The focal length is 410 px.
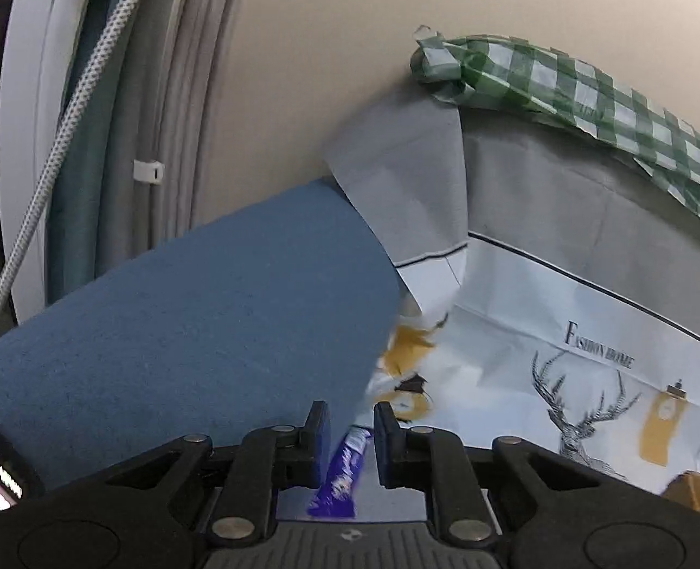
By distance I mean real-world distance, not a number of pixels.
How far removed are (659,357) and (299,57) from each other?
0.765m

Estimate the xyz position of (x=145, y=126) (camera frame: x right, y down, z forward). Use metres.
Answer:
(-0.291, -0.230, 0.492)

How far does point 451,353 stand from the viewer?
1.607 feet

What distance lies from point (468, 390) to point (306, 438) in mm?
390

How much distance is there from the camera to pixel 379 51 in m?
0.615

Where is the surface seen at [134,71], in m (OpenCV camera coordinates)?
(-0.302, -0.306, 0.453)

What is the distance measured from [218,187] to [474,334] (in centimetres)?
59.6

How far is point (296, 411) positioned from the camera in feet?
0.649

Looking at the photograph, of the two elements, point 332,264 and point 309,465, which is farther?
point 332,264

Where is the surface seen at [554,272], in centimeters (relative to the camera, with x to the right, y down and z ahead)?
(25.0, -1.8, 45.1)

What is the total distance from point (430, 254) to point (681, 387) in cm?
42.9

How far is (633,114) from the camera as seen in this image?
0.397 m

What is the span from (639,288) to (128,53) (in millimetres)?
770

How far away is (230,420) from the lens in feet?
0.536

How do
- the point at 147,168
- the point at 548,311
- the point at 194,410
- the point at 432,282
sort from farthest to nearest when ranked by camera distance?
the point at 147,168
the point at 548,311
the point at 432,282
the point at 194,410

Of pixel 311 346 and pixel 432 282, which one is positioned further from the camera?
pixel 432 282

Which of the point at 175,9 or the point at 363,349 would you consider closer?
the point at 363,349

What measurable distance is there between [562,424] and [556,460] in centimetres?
45.1

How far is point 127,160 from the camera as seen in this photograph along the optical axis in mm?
509

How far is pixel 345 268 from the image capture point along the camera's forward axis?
1.064 ft

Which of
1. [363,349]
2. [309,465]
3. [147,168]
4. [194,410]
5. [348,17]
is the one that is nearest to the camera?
[309,465]

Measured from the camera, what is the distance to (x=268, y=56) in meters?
0.672

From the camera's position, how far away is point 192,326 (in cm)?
19.0
